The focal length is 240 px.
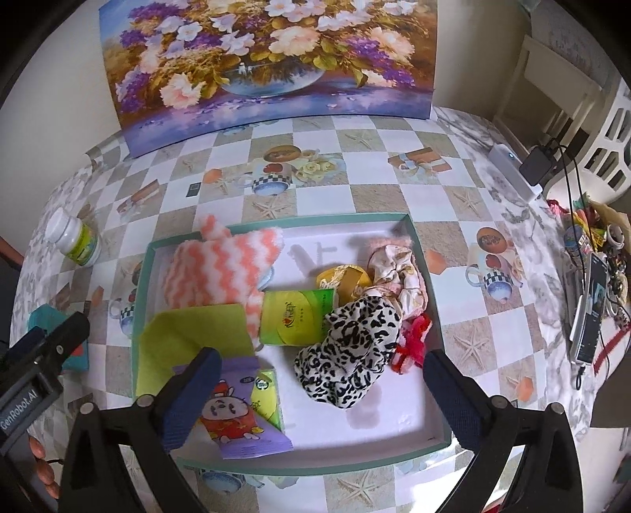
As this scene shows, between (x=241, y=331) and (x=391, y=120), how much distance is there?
0.399 metres

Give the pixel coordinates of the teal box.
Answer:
(418, 237)

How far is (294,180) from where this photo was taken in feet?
0.938

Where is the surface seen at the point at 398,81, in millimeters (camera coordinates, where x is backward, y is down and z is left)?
(-292, -330, -132)

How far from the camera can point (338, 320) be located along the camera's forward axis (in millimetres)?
154

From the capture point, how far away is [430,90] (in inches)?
11.73

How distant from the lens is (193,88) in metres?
0.267

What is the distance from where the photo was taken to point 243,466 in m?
0.159

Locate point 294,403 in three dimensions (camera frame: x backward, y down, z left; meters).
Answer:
(-0.192, 0.110, 0.022)

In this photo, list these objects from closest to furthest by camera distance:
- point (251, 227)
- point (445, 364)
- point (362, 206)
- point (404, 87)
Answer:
point (445, 364)
point (251, 227)
point (362, 206)
point (404, 87)

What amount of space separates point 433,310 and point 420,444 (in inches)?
5.03

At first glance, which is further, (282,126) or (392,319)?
(282,126)

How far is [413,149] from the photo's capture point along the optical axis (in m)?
0.309

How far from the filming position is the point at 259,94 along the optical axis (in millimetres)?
302

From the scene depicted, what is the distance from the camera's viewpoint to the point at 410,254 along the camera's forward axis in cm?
20.5

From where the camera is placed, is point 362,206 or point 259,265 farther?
point 362,206

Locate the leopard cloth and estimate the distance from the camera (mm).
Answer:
(351,355), 143 mm

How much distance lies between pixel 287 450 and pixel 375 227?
0.748 feet

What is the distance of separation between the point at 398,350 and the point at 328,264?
4.21 inches
